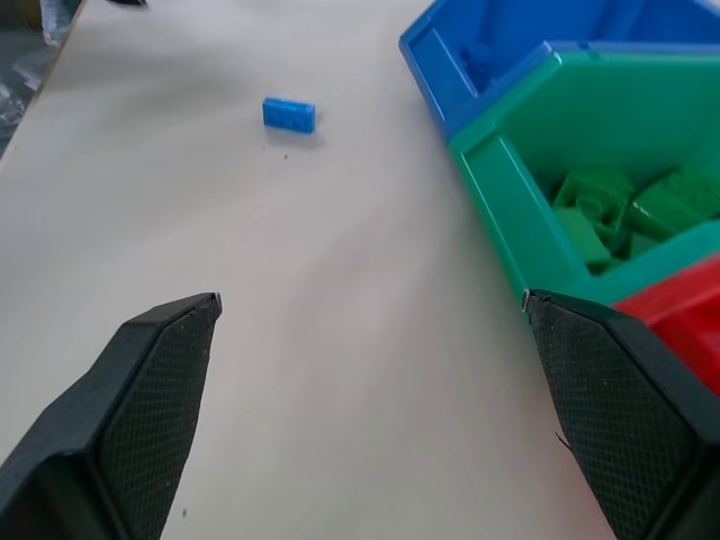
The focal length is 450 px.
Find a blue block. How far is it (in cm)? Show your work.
Location: (289, 114)
Opposite edges: (262, 111), (314, 119)
Size in the image = sqrt((314 - 262)^2 + (119 - 111)^2) = 53 px
True size ≈ 3.4 cm
Depth = focal length * true size / size in the image = 450 * 3.4 / 53 = 28.9 cm
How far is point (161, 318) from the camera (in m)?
0.076
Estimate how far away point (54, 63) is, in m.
0.325
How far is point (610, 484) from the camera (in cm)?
7.0
